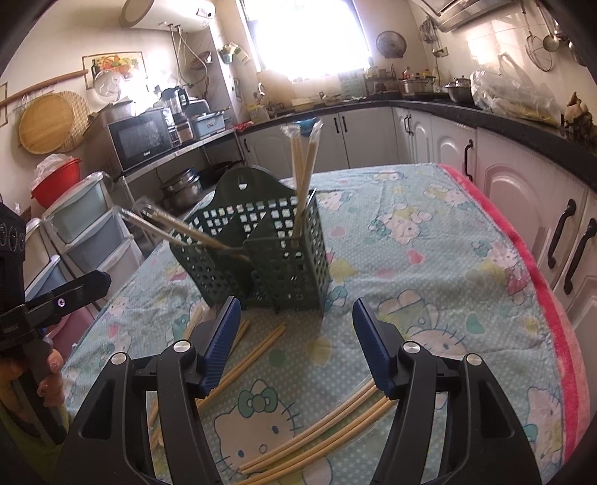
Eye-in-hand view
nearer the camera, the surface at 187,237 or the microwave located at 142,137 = surface at 187,237
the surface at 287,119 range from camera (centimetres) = 159.1
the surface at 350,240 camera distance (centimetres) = 35.9
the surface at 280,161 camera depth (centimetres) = 181.2
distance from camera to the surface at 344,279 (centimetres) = 29.1
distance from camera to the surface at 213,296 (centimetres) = 30.6
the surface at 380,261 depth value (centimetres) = 30.1
